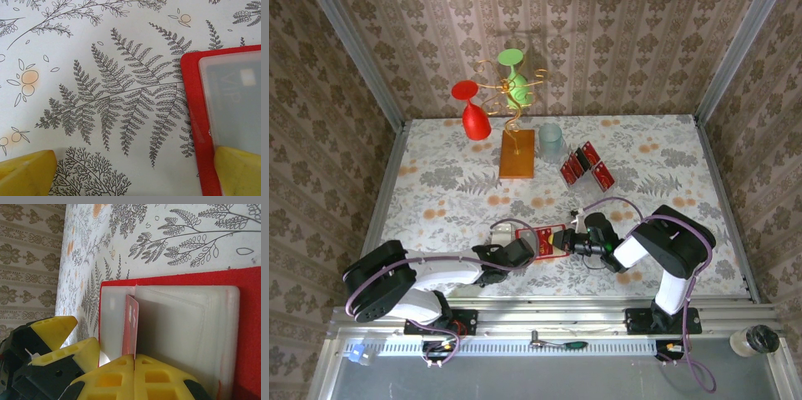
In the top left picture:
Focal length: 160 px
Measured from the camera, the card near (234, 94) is 101 mm away.
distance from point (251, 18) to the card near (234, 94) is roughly 65 mm
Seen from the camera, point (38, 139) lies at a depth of 107 mm.
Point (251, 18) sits 119 mm from the camera.
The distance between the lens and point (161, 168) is 99 mm.
